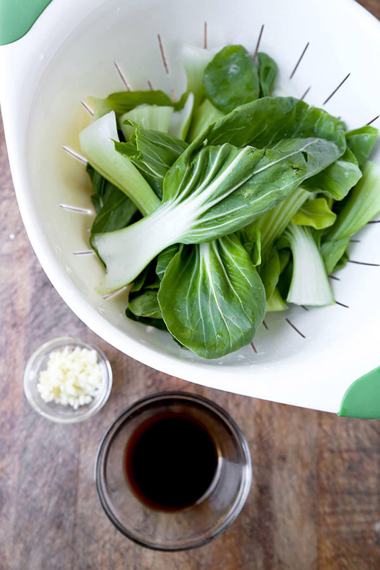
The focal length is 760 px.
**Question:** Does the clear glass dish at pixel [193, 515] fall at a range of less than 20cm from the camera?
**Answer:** no

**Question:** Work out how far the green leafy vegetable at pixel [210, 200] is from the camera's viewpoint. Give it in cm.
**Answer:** 38.0cm

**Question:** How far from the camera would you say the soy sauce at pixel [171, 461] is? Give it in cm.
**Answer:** 49.5cm

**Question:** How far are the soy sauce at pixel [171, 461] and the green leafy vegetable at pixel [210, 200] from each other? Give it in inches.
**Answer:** 7.7in

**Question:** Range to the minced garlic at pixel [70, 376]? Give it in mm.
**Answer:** 465mm

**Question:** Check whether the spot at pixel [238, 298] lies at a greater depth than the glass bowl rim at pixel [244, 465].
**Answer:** no

